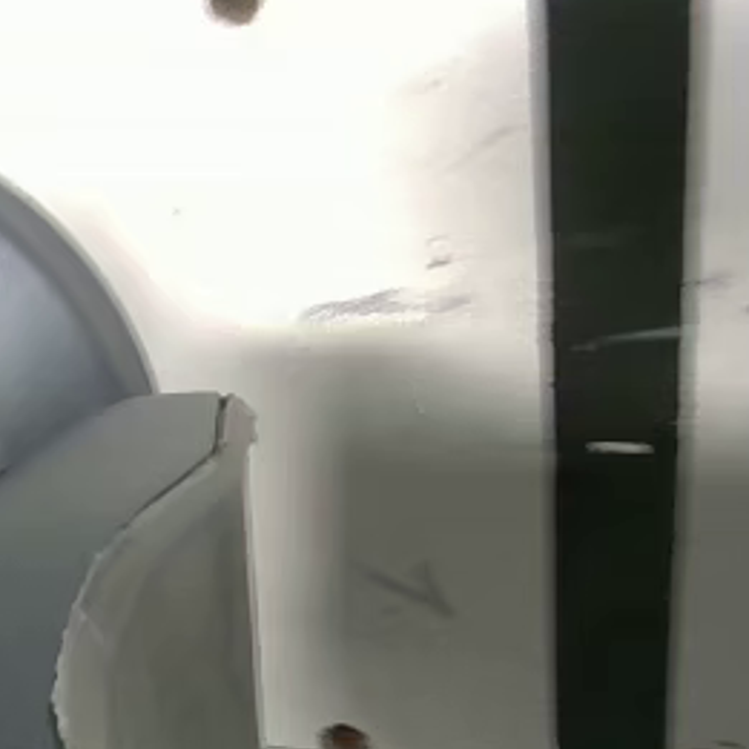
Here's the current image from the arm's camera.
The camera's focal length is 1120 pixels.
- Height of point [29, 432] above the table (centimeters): 2
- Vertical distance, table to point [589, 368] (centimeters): 0
